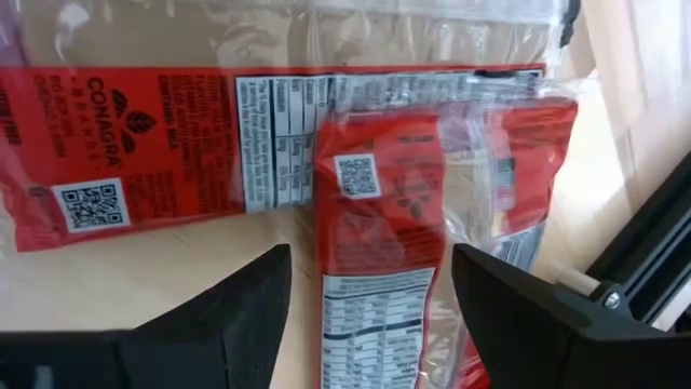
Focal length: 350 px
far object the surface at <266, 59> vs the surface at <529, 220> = the surface at <529, 220>
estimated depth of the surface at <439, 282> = 12.8 cm
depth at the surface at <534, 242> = 14.9 cm
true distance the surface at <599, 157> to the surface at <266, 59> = 19.2 cm
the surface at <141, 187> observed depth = 9.0 cm
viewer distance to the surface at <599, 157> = 19.3 cm
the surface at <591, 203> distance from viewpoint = 20.3 cm
